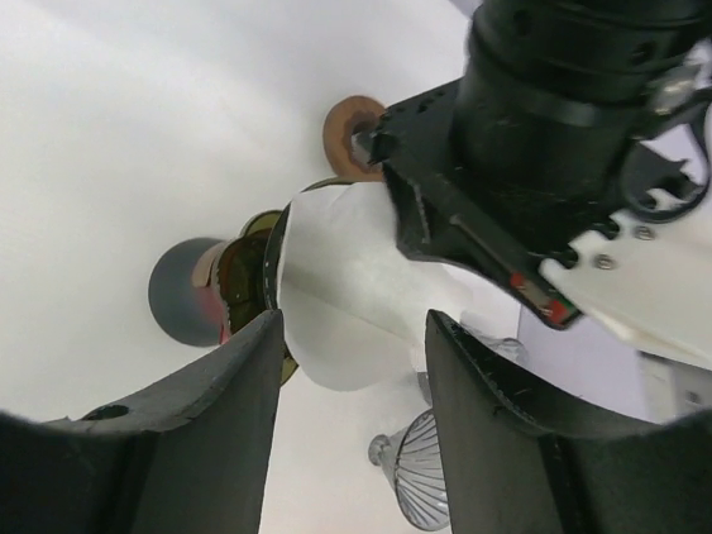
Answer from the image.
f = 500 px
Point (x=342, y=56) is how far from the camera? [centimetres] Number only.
53.0
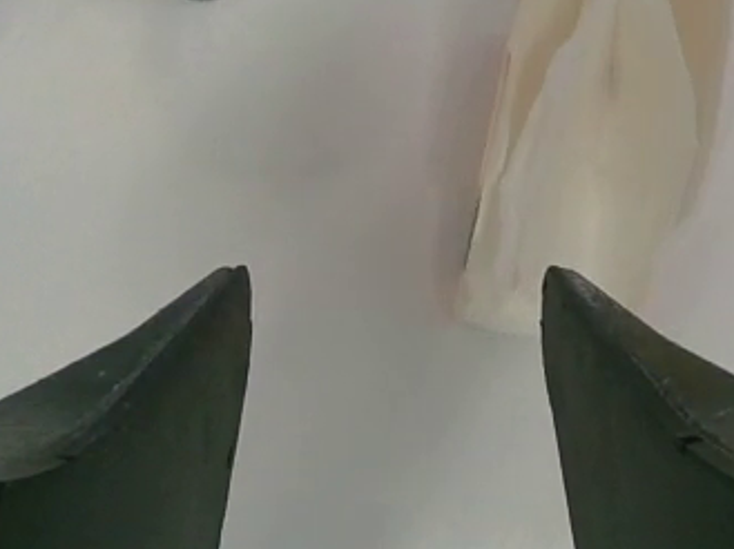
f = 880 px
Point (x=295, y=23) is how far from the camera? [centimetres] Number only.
35.7
